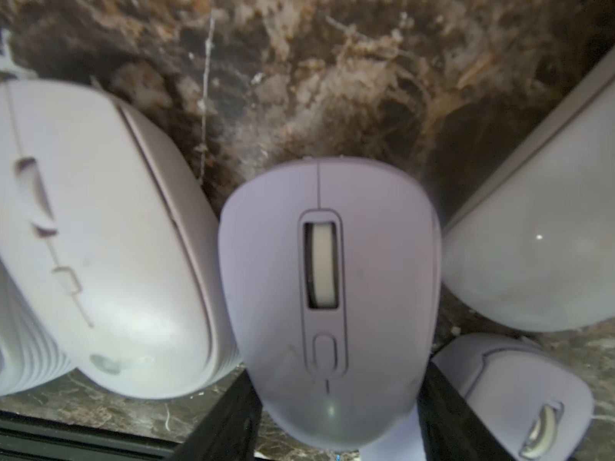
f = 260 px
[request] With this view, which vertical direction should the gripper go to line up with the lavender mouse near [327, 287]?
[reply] up
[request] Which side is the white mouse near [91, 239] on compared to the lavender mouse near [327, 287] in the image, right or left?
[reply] left
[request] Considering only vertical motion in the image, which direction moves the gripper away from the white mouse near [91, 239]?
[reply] down
